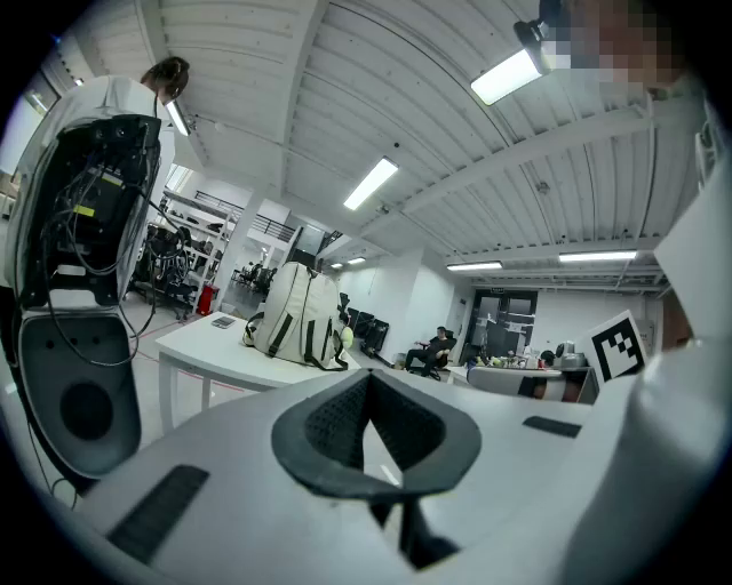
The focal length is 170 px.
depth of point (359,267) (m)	5.70
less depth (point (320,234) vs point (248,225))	point (248,225)
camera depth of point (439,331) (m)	3.48
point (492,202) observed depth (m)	1.95
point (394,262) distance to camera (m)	4.61
